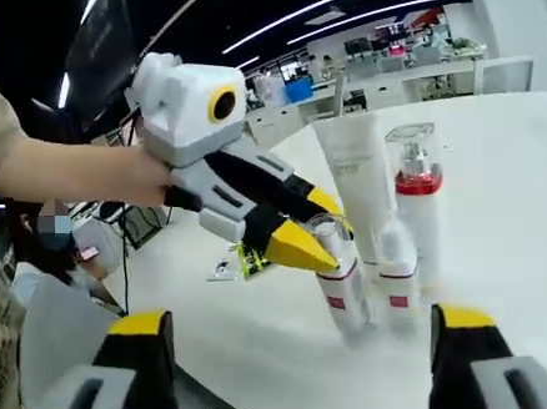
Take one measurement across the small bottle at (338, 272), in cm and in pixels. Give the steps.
Real size ≈ 3.3 cm
Opposite edges: (317, 278), (360, 267)
Size in the image = √((360 - 317)² + (278 - 267)²) = 44 px
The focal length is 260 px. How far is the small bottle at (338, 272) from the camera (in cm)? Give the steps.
Depth = focal length × real size / size in the image = 260 × 3.3 / 44 = 19.5 cm
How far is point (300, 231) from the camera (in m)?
0.173
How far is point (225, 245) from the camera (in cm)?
49.1
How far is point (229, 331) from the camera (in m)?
0.284
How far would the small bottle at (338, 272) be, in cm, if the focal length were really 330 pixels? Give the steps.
Depth = focal length × real size / size in the image = 330 × 3.3 / 44 = 24.8 cm
